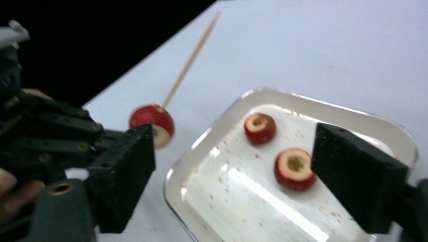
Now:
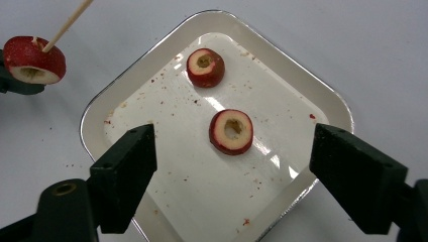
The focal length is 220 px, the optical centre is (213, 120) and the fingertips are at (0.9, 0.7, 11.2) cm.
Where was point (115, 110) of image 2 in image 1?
[189, 176]
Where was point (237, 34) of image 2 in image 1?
[280, 101]
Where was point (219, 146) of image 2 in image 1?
[287, 181]
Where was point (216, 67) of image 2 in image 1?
[269, 123]
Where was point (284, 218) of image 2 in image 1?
out of view
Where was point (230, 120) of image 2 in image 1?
[291, 158]
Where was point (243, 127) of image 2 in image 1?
[305, 161]
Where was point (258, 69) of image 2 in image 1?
[305, 121]
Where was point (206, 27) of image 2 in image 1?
[254, 102]
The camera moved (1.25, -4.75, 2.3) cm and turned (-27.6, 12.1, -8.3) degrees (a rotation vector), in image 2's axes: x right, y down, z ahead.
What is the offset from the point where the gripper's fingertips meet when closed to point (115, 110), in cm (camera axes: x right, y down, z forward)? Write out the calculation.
In image 1: (189, 176)
Lens distortion: small
Without the rotation = (189, 176) rotated by (27.6, -12.1, 8.3) degrees = (139, 60)
Disparity in y = 60 - 110 = -50 px
Pixels from centre = 60 - 120 = -60 px
Depth = (focal length * move down - pixels from centre * move ahead) / disparity = (220 * (-4.75) - (-60) * 2.3) / (-50) = (-1045 - (-138)) / (-50) = -907 / (-50) = 18.1 cm
Right of the camera = (x - centre x) * depth / focal length = (115 - 213) * 18.1 / 220 = -8.1 cm
Down from the camera = (y - centre y) * depth / focal length = (110 - 120) * 18.1 / 220 = -0.8 cm
Offset = (right, down, depth) - fingertips = (-8.1, -0.8, 18.1) - (0.9, 0.7, 11.2) = (-9.0, -1.5, 6.9) cm
Would closing now pinch that exact spot? no
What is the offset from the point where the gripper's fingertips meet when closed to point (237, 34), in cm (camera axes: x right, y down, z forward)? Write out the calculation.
In image 1: (280, 101)
Lens distortion: small
Without the rotation = (280, 101) rotated by (27.6, -12.1, 8.3) degrees = (248, -8)
Disparity in y = -8 - 34 = -42 px
Pixels from centre = -8 - 120 = -128 px
Depth = (focal length * move down - pixels from centre * move ahead) / disparity = (220 * (-4.75) - (-128) * 2.3) / (-42) = (-1045 - (-294.4)) / (-42) = -750.6 / (-42) = 17.9 cm
Right of the camera = (x - centre x) * depth / focal length = (237 - 213) * 17.9 / 220 = 2.0 cm
Down from the camera = (y - centre y) * depth / focal length = (34 - 120) * 17.9 / 220 = -7.0 cm
Offset = (right, down, depth) - fingertips = (2.0, -7.0, 17.9) - (0.9, 0.7, 11.2) = (1.1, -7.7, 6.7) cm
Would closing now pinch that exact spot? no
